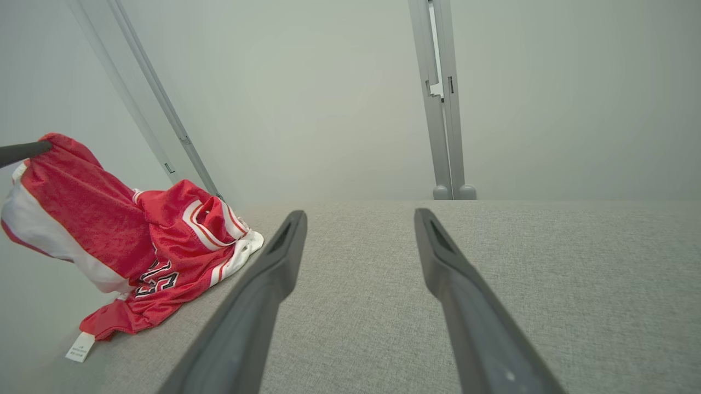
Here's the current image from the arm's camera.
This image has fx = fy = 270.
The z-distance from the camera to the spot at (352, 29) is 63.7 centimetres.
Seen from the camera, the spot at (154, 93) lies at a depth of 95.9 centimetres.
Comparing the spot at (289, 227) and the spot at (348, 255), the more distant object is the spot at (348, 255).
